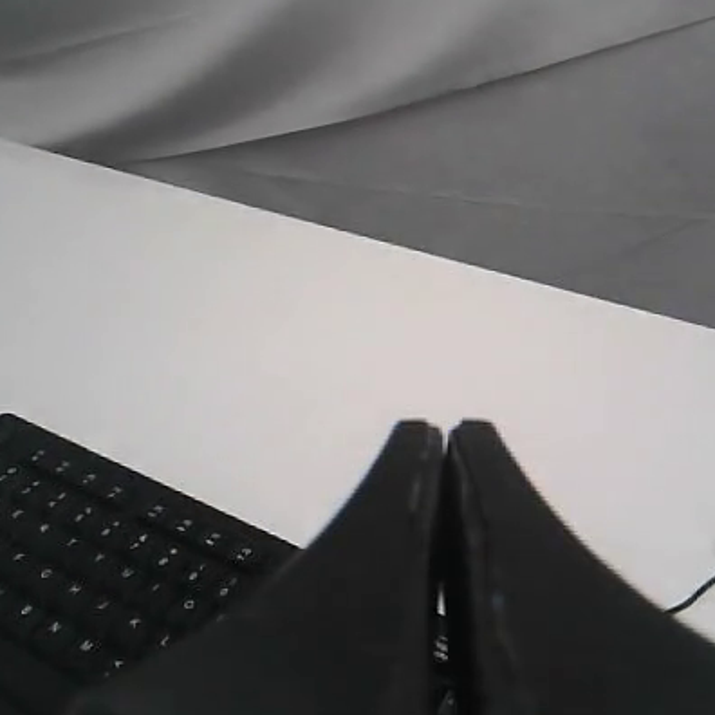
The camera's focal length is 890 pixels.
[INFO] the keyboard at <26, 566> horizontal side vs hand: left
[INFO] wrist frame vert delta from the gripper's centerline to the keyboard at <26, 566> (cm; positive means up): -20.1
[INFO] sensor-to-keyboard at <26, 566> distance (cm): 42.6
